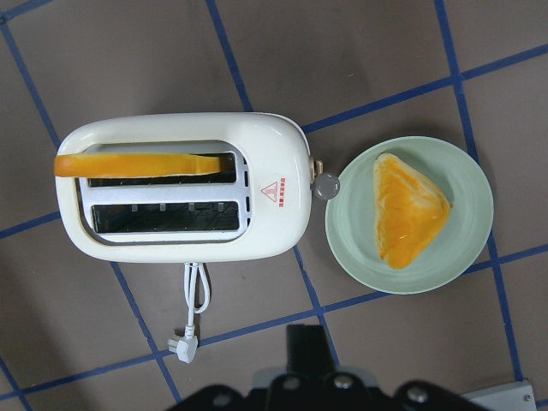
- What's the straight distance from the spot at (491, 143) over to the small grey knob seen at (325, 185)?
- 253 mm
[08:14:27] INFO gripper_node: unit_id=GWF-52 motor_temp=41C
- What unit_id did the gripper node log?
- GWF-52
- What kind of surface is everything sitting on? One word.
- Tile
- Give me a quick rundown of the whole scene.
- A white two-slot toaster sits on brown tiles with blue lines, with an orange-topped slice sticking out of one slot and its white cord bundled below. To the right is a pale green plate holding a triangular piece of bread or pastry. Dark gripper parts show along the bottom edge.
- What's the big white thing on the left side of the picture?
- It's a white two-slot toaster.
